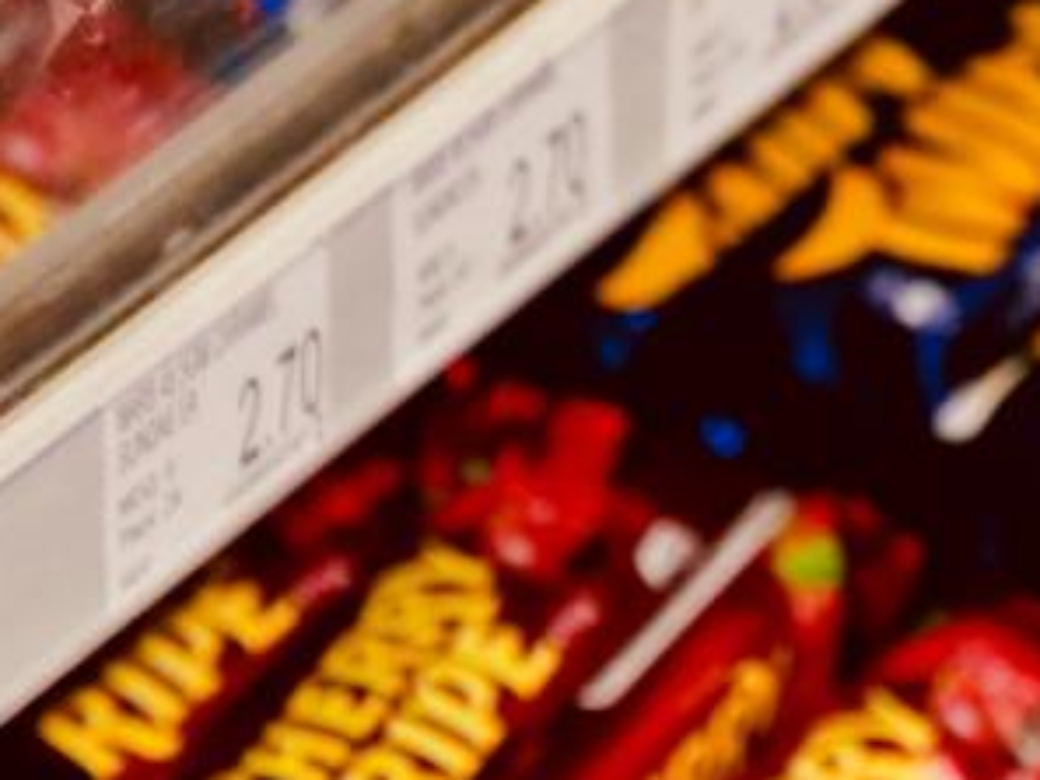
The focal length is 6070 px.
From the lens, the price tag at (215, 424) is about 94.1 centimetres away.
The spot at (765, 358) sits 124.3 centimetres from the camera.
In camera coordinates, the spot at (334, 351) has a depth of 96.0 centimetres.
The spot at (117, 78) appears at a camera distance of 92.7 centimetres.
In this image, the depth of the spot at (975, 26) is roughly 134.2 centimetres.
